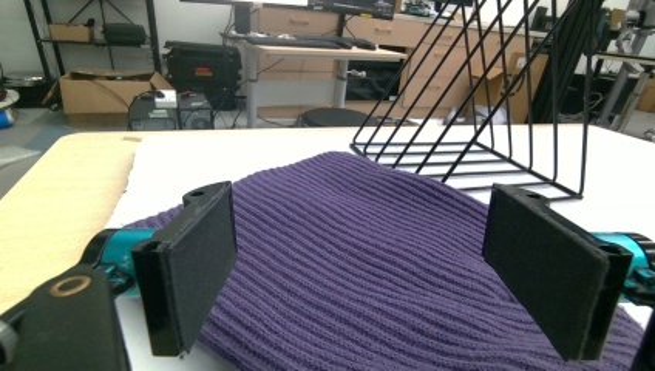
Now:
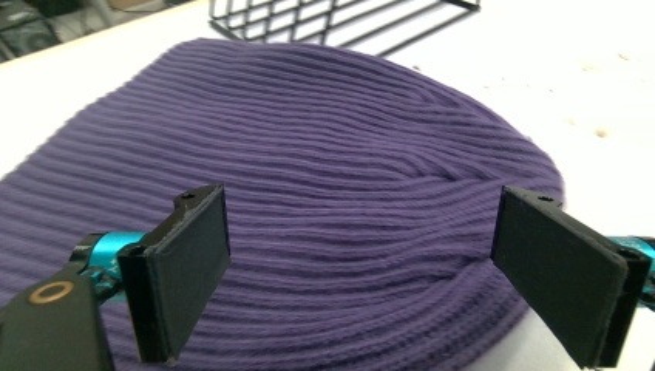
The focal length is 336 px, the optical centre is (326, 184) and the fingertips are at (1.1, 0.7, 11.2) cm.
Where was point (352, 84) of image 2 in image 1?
[462, 218]
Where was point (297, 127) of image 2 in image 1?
[412, 233]
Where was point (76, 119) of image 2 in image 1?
[247, 178]
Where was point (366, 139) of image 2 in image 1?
[468, 260]
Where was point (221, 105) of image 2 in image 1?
[355, 201]
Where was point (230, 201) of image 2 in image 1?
[350, 266]
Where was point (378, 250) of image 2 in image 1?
[467, 342]
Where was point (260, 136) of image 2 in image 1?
[382, 230]
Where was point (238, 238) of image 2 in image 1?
[353, 293]
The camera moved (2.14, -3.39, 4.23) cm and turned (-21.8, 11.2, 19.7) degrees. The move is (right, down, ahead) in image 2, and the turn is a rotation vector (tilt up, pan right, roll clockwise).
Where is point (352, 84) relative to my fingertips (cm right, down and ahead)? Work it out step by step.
Same point in image 1: (462, 218)
Lens distortion: small
Without the rotation = (462, 218) rotated by (21.8, -11.2, -19.7) degrees = (378, 54)
Shift in y = 54 − 84 = -30 px
Pixels from centre = 54 − 184 = -130 px
Depth = (focal length × move down − pixels from centre × move ahead) / shift = (336 × (-3.39) − (-130) × 4.23) / (-30) = (-1139.04 − (-549.9)) / (-30) = -589.14 / (-30) = 19.6 cm
Right of the camera = (x − centre x) × depth / focal length = (352 − 326) × 19.6 / 336 = 1.5 cm
Down from the camera = (y − centre y) × depth / focal length = (84 − 184) × 19.6 / 336 = -5.8 cm
Offset = (right, down, depth) − fingertips = (1.5, -5.8, 19.6) − (1.1, 0.7, 11.2) = (0.4, -6.5, 8.4) cm
If I closed now, would that point be between the fingertips? no
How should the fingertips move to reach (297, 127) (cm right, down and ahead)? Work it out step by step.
Same point in image 1: (412, 233)
Lens distortion: small
Without the rotation = (412, 233) rotated by (21.8, -11.2, -19.7) degrees = (336, 85)
Shift in y = 85 − 127 = -42 px
Pixels from centre = 85 − 184 = -99 px
Depth = (focal length × move down − pixels from centre × move ahead) / shift = (336 × (-3.39) − (-99) × 4.23) / (-42) = (-1139.04 − (-418.77)) / (-42) = -720.27 / (-42) = 17.1 cm
Right of the camera = (x − centre x) × depth / focal length = (297 − 326) × 17.1 / 336 = -1.5 cm
Down from the camera = (y − centre y) × depth / focal length = (127 − 184) × 17.1 / 336 = -2.9 cm
Offset = (right, down, depth) − fingertips = (-1.5, -2.9, 17.1) − (1.1, 0.7, 11.2) = (-2.6, -3.6, 5.9) cm
If I closed now, would that point be between the fingertips? no
